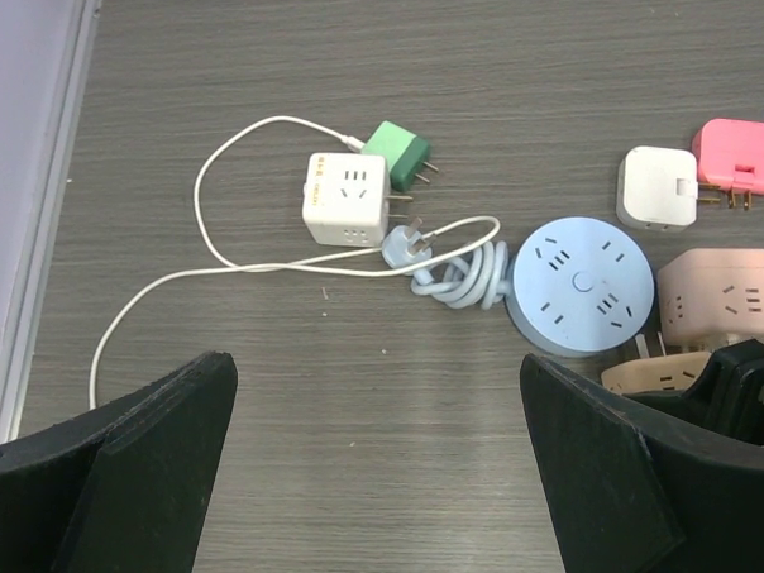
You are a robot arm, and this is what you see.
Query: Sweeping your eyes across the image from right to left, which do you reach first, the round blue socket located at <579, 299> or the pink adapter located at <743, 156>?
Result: the pink adapter
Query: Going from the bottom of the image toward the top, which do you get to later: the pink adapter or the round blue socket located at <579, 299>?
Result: the pink adapter
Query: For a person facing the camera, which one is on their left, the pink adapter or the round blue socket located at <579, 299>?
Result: the pink adapter
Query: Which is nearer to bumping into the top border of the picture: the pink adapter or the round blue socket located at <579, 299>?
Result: the pink adapter
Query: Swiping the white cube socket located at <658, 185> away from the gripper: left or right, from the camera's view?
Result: right
